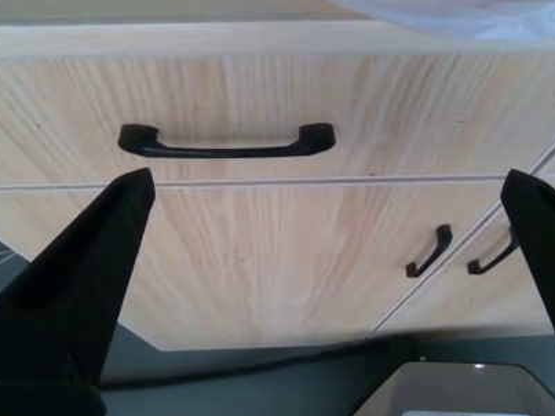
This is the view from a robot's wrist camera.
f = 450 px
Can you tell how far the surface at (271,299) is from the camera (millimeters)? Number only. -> 604
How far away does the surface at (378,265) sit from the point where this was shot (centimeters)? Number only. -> 49.7
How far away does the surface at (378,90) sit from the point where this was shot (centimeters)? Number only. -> 24.3
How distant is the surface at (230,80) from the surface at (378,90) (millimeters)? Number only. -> 78
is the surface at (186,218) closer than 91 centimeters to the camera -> Yep
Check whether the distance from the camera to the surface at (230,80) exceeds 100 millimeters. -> Yep
